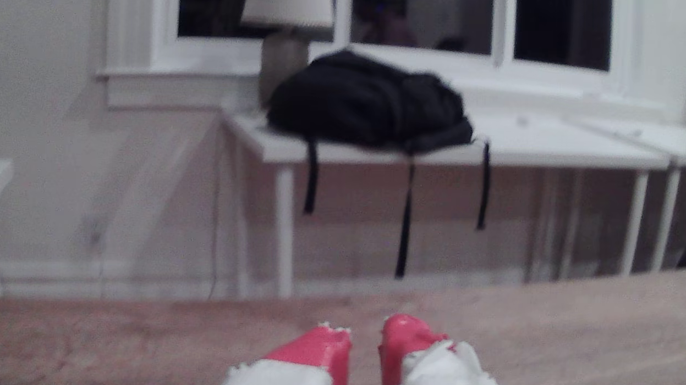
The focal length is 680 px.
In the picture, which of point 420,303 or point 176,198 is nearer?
point 420,303

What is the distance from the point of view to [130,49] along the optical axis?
1689 millimetres

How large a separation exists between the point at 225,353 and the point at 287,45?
127.8 centimetres

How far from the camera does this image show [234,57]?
183.9 cm

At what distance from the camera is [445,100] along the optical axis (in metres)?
1.581

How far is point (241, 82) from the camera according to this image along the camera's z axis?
5.893ft

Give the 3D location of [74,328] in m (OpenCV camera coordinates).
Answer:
(-0.211, 0.107, 0.492)

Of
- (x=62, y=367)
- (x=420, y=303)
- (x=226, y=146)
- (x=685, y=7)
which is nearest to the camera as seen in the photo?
(x=62, y=367)

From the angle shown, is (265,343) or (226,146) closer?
(265,343)

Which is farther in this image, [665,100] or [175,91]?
[665,100]

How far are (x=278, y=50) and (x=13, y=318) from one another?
1.271 metres

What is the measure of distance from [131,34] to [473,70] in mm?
1024

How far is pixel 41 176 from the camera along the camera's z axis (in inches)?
67.31

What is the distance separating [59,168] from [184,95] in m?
0.402

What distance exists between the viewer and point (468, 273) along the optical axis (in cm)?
216.9

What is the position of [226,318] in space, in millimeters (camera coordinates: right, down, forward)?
(-94, 104, 543)

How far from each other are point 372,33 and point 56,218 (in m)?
1.047

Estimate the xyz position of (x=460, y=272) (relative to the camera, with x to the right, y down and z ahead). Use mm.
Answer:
(379, 259, 2162)

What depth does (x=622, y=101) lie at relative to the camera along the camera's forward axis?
2.147 m

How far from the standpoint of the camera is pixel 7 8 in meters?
1.547

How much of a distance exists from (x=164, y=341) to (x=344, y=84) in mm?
1090

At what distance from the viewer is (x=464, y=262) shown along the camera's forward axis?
2.150 m

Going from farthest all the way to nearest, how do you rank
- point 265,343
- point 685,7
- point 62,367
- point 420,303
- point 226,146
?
point 685,7, point 226,146, point 420,303, point 265,343, point 62,367
